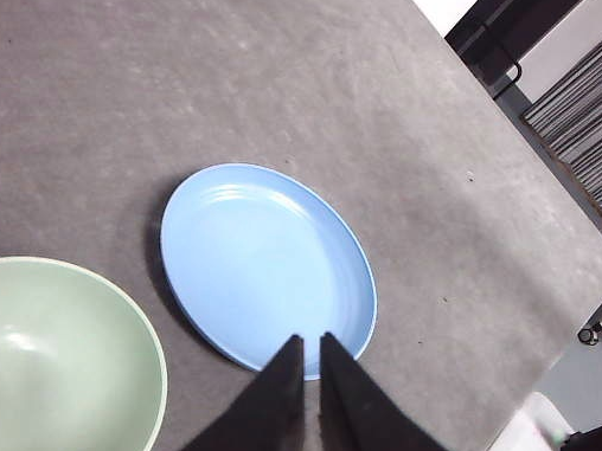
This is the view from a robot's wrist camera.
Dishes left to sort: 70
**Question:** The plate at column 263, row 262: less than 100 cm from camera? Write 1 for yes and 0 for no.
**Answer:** 1

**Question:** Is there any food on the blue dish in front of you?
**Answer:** No, the blue dish is empty.

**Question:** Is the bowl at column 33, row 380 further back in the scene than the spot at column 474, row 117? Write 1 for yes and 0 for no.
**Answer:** 0

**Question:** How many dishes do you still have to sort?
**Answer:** I still have 70 dishes to sort.

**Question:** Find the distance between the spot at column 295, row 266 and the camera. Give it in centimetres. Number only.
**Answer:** 47.7

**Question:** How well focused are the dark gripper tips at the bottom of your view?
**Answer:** Blurry and out of focus

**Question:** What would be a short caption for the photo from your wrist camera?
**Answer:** Blue plate and green bowl on grey surface

